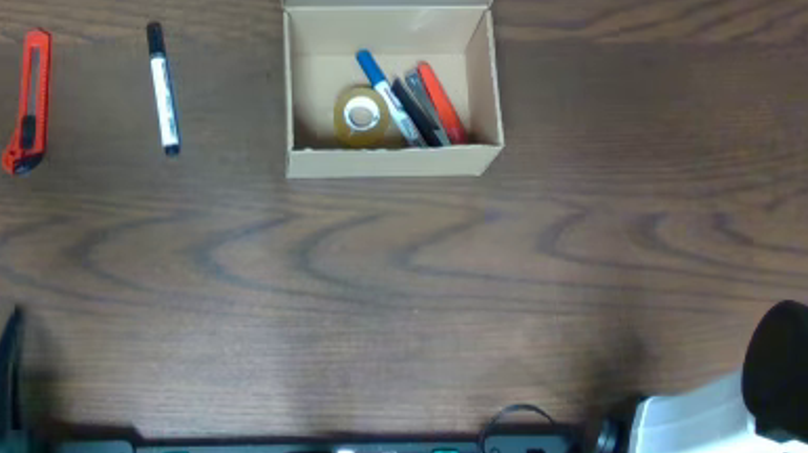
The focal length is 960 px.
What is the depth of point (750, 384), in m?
0.508
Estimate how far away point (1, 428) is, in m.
0.443
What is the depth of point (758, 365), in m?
0.505
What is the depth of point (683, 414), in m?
0.635
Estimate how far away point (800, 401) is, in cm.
45.1
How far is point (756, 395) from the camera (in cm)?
49.7
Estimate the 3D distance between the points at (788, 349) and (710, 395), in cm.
13.9
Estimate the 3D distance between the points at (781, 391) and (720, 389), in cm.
12.7
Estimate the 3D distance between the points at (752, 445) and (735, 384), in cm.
3.8
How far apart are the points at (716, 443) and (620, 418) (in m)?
0.161
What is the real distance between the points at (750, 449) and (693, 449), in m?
0.057
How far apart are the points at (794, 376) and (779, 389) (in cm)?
1.4
